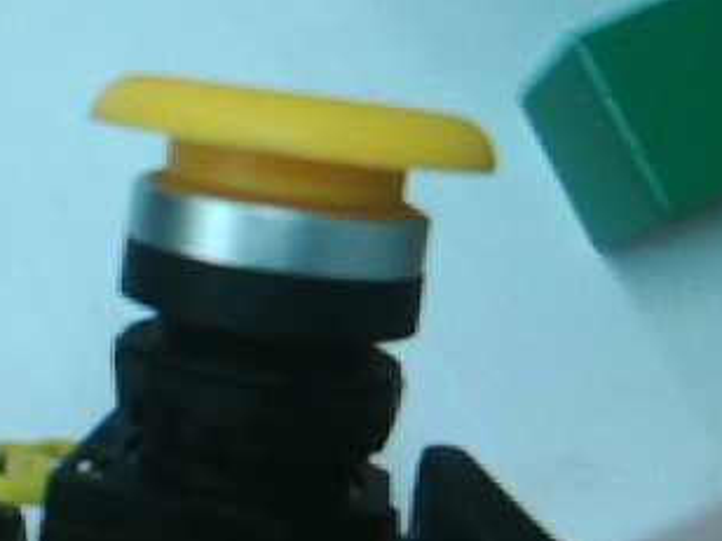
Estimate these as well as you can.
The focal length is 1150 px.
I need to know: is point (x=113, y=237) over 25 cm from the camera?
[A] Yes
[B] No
A
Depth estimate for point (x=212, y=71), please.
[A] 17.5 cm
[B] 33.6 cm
B
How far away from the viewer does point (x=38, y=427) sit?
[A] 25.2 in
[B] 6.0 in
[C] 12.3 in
C
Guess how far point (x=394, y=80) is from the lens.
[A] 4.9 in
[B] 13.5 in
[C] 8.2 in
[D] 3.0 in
B
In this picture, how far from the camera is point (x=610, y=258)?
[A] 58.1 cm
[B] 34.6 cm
B
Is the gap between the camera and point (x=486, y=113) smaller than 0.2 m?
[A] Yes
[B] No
B
